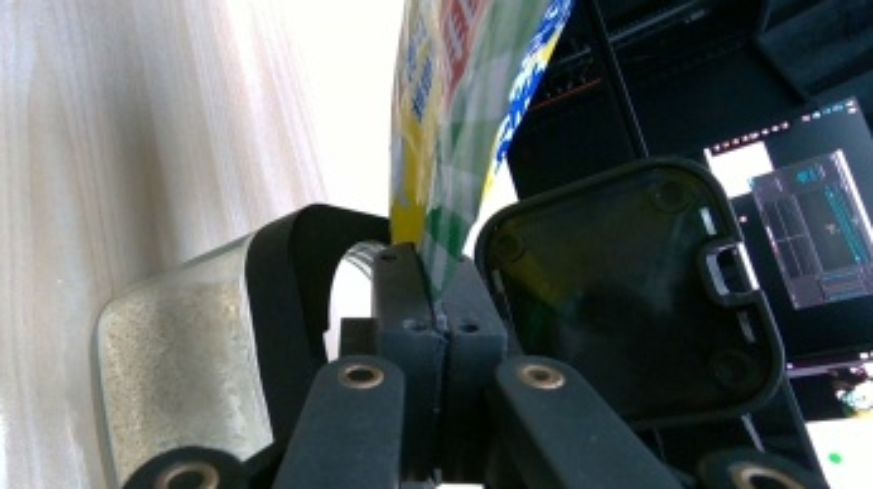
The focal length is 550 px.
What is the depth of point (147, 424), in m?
0.14
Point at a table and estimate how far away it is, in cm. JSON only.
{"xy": [26, 142], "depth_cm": 16.2}
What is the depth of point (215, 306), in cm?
13.2
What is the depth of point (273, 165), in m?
0.26
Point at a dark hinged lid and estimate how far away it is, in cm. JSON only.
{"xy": [632, 293], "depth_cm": 16.2}
